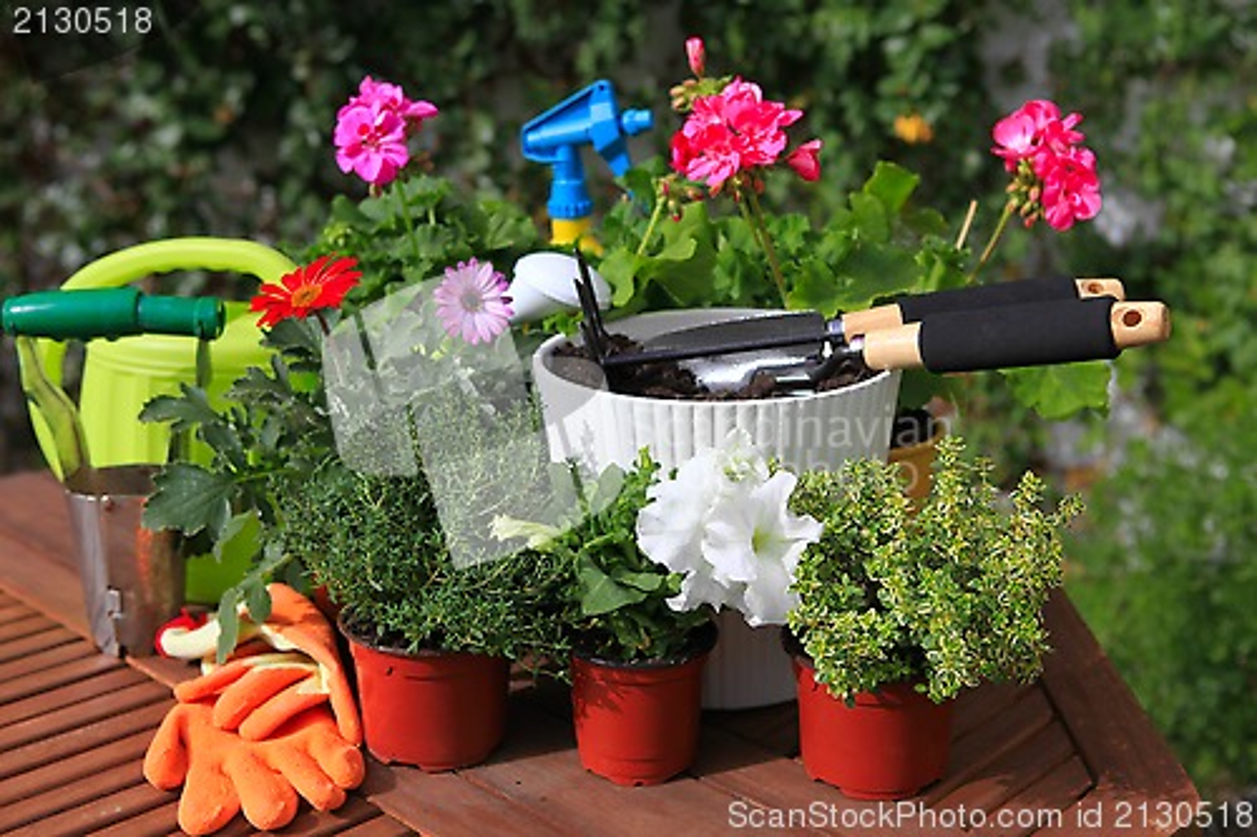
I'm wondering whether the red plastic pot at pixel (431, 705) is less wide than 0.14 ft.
no
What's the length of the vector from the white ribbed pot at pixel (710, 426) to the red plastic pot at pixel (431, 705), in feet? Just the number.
0.8
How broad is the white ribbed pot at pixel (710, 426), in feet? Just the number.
0.8
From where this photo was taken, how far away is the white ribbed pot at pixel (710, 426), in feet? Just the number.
4.6
